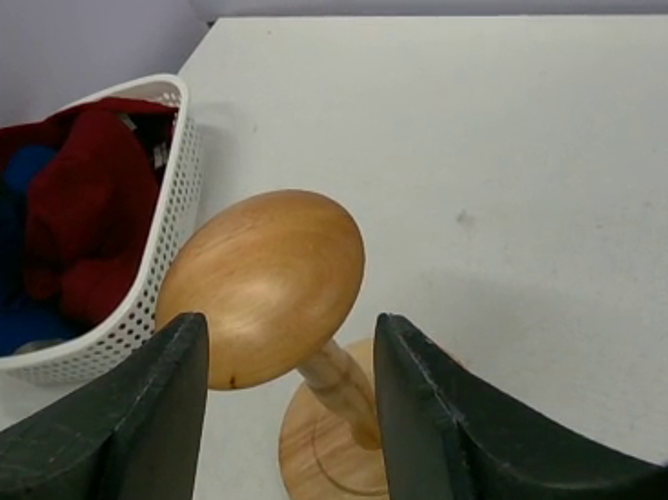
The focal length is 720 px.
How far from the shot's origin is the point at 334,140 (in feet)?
2.435

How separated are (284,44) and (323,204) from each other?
55.9 cm

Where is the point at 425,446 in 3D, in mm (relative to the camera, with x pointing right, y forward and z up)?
(12, 95, -26)

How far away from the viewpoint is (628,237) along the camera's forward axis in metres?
0.548

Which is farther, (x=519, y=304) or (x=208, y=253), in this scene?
(x=519, y=304)

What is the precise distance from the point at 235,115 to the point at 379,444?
0.474m

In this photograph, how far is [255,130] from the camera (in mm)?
805

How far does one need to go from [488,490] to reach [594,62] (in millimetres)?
665

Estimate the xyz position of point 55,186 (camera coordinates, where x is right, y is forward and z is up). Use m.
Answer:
(-0.264, 0.663, 0.060)

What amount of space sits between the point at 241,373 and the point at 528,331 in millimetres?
270

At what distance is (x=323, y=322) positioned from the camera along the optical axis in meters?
0.340

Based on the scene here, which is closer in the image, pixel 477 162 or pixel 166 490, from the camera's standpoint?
pixel 166 490

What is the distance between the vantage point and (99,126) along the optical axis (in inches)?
28.69

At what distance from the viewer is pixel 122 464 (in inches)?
3.04

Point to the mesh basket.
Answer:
[172, 211]

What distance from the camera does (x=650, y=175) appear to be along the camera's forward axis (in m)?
0.572

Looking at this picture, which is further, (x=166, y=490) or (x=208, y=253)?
(x=208, y=253)

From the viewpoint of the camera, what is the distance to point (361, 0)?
2.756 feet
